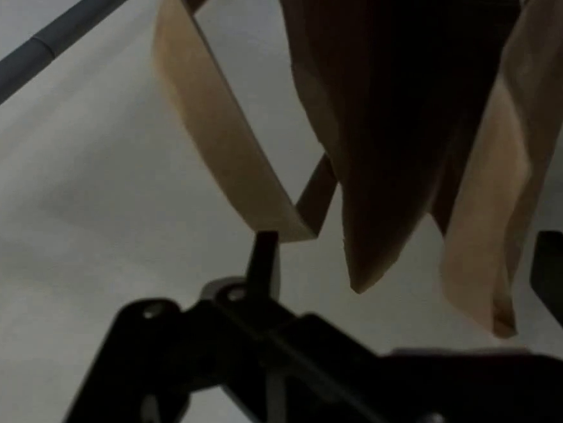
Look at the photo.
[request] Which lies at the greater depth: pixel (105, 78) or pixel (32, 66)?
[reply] Pixel (105, 78)
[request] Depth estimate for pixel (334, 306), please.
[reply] 51.2 cm
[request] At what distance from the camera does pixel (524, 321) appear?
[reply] 48.2 cm
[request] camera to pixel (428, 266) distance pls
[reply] 53.6 cm
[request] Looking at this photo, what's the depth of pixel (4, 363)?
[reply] 48.9 cm
